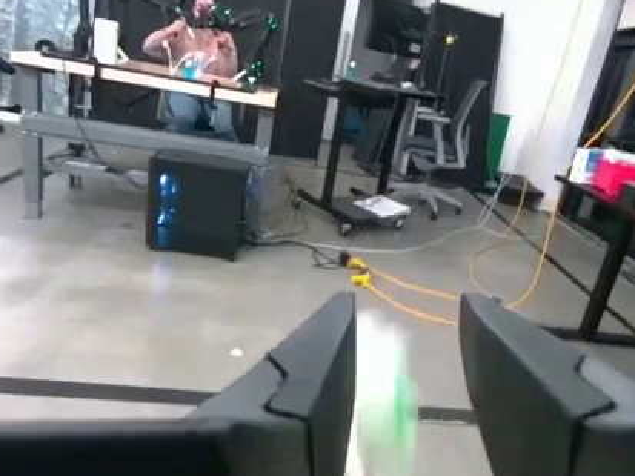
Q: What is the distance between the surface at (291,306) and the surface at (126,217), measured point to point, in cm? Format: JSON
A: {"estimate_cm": 125.9}
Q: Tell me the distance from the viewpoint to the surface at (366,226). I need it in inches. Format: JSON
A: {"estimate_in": 133.5}
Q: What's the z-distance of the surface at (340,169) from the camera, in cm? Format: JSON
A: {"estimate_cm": 448.0}
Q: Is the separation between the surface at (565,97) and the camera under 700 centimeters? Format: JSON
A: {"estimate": true}
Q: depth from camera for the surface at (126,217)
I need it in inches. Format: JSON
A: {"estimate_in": 116.5}
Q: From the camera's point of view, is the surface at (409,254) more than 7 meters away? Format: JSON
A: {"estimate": false}
